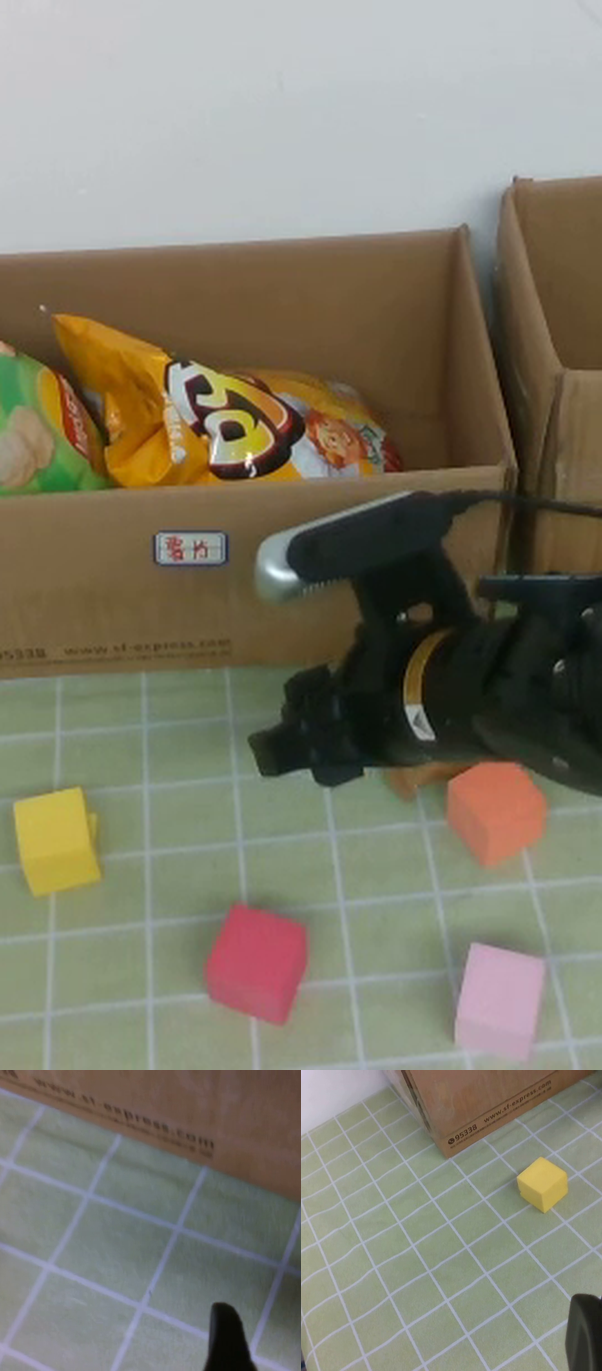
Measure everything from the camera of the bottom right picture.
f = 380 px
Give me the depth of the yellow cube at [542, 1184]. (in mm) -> 381
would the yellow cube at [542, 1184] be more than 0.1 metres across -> no
